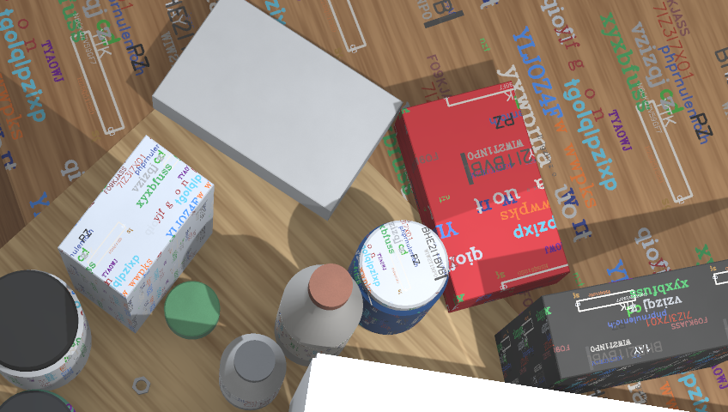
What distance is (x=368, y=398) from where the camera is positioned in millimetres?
1191

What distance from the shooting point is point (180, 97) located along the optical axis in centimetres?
149.3

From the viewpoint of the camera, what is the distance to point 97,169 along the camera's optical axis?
1518mm

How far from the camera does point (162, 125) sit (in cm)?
153.0

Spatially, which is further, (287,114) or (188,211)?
(287,114)

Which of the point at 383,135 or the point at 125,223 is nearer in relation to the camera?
the point at 125,223

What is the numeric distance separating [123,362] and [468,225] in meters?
0.29

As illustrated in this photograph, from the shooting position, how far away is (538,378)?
54.02 inches

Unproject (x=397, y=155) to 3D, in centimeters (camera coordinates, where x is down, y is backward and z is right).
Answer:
(-4.1, -154.2, 2.7)

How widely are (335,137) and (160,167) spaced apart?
0.21m

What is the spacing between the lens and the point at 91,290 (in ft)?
4.66

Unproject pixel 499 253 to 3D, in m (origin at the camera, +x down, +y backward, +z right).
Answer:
(0.037, -1.471, 0.106)

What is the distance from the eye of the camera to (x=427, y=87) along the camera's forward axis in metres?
1.56

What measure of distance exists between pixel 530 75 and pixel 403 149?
13.0 cm

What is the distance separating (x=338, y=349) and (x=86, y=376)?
20.9cm

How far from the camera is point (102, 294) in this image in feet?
4.57

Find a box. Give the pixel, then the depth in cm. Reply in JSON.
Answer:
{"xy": [620, 331], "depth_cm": 130.7}
